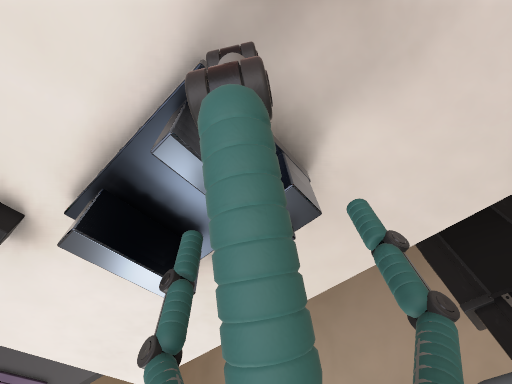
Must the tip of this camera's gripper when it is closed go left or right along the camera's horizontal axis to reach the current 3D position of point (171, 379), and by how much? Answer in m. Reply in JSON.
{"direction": "left", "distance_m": 0.043}

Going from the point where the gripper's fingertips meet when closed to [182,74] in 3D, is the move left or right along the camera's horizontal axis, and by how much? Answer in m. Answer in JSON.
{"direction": "left", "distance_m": 0.064}

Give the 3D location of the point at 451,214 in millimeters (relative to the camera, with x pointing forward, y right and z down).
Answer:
(312, 233, 27)

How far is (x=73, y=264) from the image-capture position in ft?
1.068

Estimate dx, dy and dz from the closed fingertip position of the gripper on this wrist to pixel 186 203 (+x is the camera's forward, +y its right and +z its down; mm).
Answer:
(80, -73, 18)

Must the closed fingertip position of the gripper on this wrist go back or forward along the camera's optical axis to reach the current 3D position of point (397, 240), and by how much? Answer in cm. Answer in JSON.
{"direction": "back", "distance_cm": 2.3}

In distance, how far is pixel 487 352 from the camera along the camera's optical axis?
1.033m

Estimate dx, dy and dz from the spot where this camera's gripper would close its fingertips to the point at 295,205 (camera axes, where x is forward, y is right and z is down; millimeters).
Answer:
(22, 24, 17)

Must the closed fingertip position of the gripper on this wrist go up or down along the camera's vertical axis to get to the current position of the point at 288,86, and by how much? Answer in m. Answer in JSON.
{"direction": "up", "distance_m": 0.081}

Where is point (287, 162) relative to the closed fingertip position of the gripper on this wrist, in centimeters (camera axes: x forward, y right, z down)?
(3.9, 2.0, -1.8)

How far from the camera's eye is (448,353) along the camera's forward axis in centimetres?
10.1

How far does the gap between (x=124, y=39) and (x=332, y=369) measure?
5.445 feet

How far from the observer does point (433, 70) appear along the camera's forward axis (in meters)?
0.216

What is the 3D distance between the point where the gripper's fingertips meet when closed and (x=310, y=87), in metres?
0.100

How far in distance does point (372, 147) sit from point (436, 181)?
9.2cm

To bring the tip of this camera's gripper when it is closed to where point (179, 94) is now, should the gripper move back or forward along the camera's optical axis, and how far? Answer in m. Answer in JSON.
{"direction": "forward", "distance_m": 0.021}

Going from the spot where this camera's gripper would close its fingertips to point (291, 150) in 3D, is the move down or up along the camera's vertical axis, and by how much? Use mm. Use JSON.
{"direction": "up", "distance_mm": 33}

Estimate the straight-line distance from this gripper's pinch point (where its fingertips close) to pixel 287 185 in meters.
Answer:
0.023

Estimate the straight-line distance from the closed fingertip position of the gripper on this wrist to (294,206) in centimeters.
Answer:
3.7

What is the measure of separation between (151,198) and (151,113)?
7.9 centimetres
